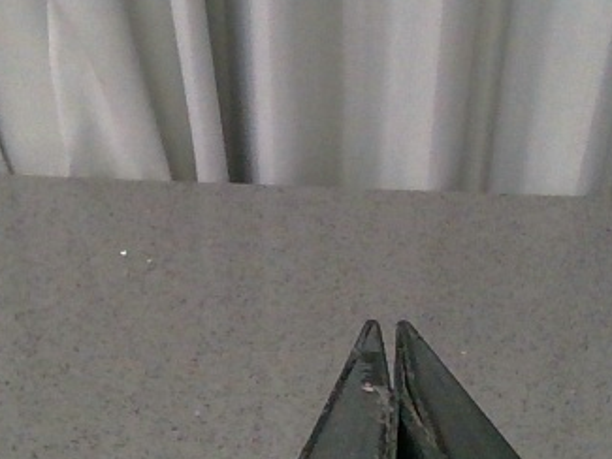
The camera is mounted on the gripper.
The z-distance from the camera to the spot at pixel x=64, y=350 is 51 cm.
The offset in depth of the spot at pixel x=565, y=12 relative to the spot at pixel x=85, y=420 is 13 cm.
From the viewpoint, the spot at pixel x=228, y=70 is farther than the spot at pixel x=57, y=437 by approximately 21 cm.
The distance of the spot at pixel x=228, y=70 from the spot at pixel x=57, y=437 is about 35 cm.
The camera is separated from the spot at pixel x=307, y=367 by 49 cm.
The spot at pixel x=204, y=318 has a depth from the camera of 53 cm.
The vector from the spot at pixel x=307, y=367 to the spot at pixel x=565, y=12 has a length of 35 cm.
